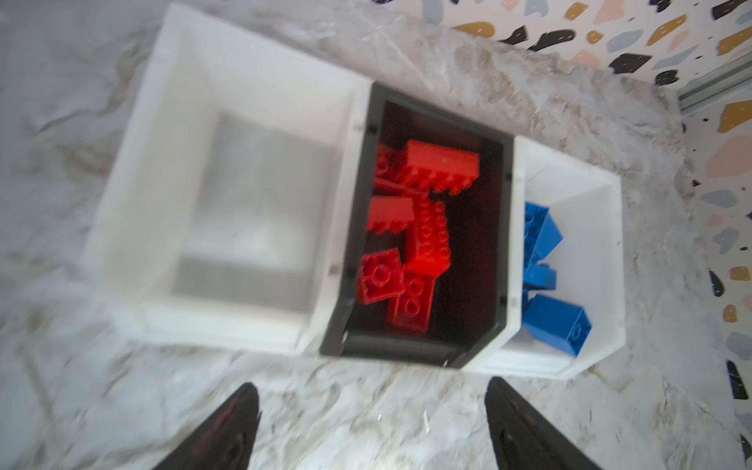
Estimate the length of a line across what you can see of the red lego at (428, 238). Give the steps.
Physical size ≈ 6.5 cm
Endpoints: (428, 198), (428, 273)
Size in pixels = 273 - 198 = 75 px
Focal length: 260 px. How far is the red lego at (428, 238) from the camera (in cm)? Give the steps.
Distance = focal length · physical size / size in pixels = 260 · 6.5 / 75 = 22.5 cm
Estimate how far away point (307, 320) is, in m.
0.18
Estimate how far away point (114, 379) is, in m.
0.18
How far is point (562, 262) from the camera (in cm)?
27.1
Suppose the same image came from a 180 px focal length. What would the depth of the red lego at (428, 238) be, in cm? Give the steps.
Distance = focal length · physical size / size in pixels = 180 · 6.5 / 75 = 15.6 cm
